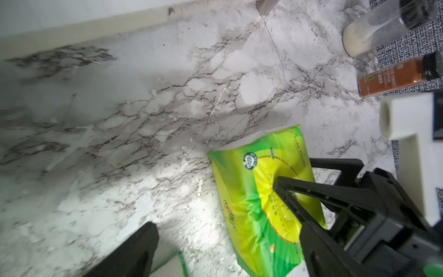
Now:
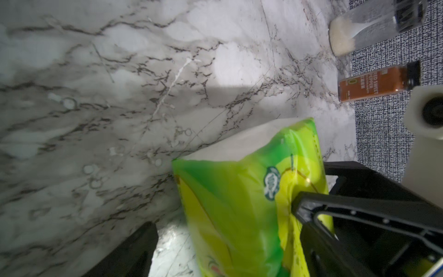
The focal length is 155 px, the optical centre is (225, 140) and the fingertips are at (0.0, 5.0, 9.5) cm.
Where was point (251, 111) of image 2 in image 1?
[266, 114]
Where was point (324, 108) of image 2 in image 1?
[340, 105]
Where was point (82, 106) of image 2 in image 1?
[179, 119]
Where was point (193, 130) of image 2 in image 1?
[228, 128]
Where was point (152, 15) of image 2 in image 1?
[206, 69]
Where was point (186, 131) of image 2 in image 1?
[224, 129]
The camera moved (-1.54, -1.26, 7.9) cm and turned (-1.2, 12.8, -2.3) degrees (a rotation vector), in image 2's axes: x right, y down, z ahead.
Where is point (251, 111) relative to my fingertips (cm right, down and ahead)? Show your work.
Match in image 1: (266, 114)
Lens distortion: small, but non-square pixels can throw off triangulation
Depth ≈ 15.4 cm
Right of the camera ≈ 2.5 cm
Down from the camera ≈ -2.7 cm
Offset = (right, down, depth) - fingertips = (2.5, -2.7, 15.4) - (0.0, 5.0, 9.5) = (2.5, -7.7, 5.9) cm
Would the fingertips close on that exact spot? no
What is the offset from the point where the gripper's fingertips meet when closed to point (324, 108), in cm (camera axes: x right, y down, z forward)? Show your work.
Match in image 1: (340, 105)
Lens distortion: small
Corrected for the turn = (340, 105) rotated by (1.2, -12.8, 2.3) degrees = (295, 110)
Disparity in x = 295 - 324 = -29 px
Pixels from centre = 295 - 225 = 70 px
Depth = (focal length * move right - pixels from centre * move ahead) / disparity = (155 * (-1.54) - 70 * 7.9) / (-29) = (-238.7 - 553) / (-29) = -791.7 / (-29) = 27.3 cm
Right of the camera ≈ 17.3 cm
Down from the camera ≈ -5.3 cm
Offset = (right, down, depth) - fingertips = (17.3, -5.3, 27.3) - (0.0, 5.0, 9.5) = (17.3, -10.3, 17.8) cm
Would the fingertips close on that exact spot? no
